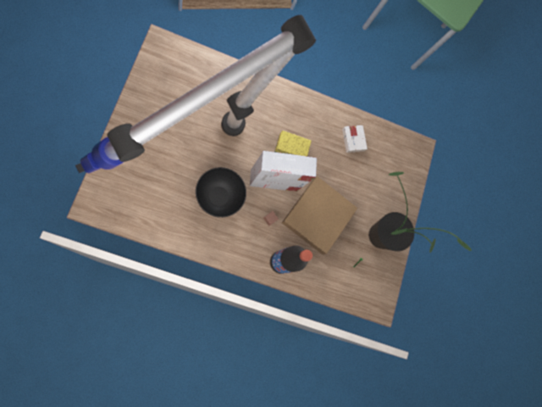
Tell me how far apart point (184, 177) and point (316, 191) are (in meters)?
0.437

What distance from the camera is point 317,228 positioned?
1.527 metres

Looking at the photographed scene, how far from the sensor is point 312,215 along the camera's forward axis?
153.1 cm

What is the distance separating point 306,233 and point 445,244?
1441mm

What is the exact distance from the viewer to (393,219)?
4.957 ft

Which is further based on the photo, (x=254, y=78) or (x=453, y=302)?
(x=453, y=302)

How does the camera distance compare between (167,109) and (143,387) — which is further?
(143,387)

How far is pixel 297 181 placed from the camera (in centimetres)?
143.9

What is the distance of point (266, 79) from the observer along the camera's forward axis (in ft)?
4.066

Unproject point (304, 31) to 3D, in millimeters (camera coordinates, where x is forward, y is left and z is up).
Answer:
(1079, -78, 398)

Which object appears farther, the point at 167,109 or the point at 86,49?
the point at 86,49

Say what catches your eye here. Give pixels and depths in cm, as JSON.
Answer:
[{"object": "bottle", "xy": [290, 259], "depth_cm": 131.2}, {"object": "bowl", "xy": [220, 192], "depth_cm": 152.1}, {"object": "sponge", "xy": [292, 144], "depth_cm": 156.7}, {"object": "box", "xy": [319, 215], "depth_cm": 153.7}]

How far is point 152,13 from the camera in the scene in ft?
8.285

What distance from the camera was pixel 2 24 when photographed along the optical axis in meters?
2.346

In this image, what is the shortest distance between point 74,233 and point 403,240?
5.124 ft

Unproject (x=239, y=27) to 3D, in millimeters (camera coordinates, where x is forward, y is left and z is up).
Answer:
(2621, 179, 992)

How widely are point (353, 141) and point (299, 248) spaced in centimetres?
51.0

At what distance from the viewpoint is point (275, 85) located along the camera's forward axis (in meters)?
1.636
